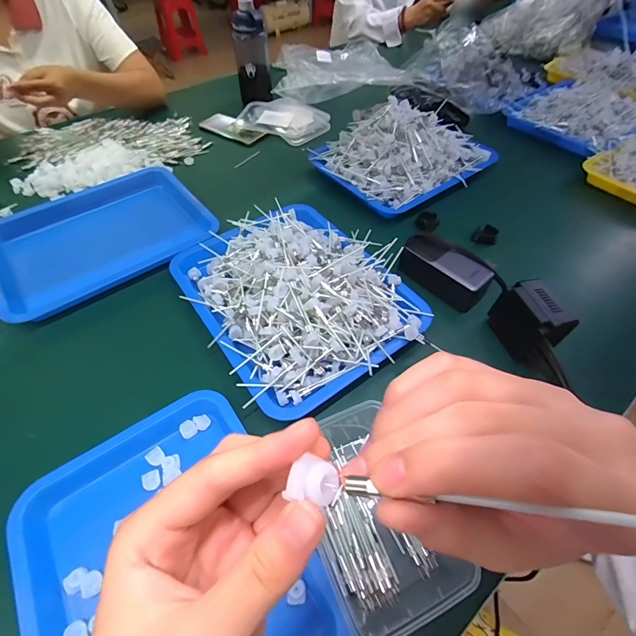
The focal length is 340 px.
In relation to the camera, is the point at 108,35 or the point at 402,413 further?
the point at 108,35

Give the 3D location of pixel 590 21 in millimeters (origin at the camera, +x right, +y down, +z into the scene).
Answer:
(822, -894, 1039)

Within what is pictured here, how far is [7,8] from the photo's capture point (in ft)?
2.447

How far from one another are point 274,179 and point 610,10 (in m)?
1.219

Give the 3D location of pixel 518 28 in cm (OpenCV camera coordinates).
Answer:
(65.3, -94.2, 112.2)

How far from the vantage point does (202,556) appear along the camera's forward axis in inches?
5.43

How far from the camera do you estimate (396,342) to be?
448 millimetres

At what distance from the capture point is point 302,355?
41.3cm

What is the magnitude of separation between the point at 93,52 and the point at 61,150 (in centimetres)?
28.7

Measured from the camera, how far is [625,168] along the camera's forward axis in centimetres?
68.8

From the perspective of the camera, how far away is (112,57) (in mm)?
858

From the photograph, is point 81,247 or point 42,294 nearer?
point 42,294

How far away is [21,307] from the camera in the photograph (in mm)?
502

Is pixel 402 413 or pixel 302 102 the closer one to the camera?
pixel 402 413

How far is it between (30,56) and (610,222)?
1355 mm

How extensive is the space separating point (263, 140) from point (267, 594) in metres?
0.879

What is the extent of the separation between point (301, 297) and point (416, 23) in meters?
1.309

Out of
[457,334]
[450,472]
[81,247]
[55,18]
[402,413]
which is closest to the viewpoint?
[450,472]

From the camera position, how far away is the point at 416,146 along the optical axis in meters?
0.646

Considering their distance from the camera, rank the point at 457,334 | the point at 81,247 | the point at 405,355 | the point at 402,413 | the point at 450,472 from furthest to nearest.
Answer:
the point at 81,247 > the point at 457,334 > the point at 405,355 > the point at 402,413 > the point at 450,472

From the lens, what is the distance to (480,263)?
0.500 metres

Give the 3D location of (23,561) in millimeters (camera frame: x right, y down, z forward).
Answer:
(-265, 219, 310)

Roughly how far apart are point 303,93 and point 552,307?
2.656ft
